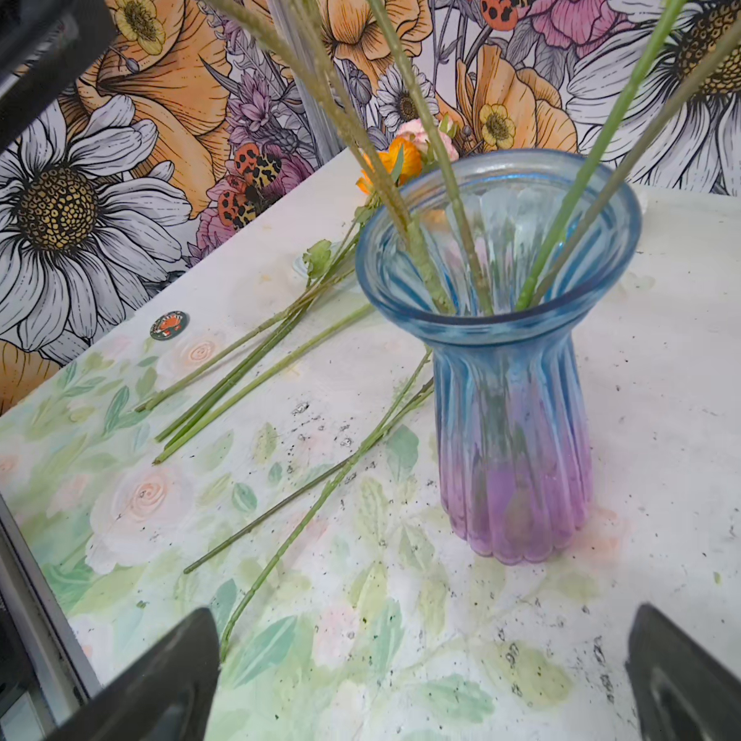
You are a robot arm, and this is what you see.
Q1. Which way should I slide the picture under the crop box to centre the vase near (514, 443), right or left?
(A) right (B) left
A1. B

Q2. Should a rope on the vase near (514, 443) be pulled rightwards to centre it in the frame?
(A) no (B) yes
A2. A

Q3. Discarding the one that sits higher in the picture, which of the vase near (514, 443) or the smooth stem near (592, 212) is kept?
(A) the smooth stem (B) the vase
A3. B

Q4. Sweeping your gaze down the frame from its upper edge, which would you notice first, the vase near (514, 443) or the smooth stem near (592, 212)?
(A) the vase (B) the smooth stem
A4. B

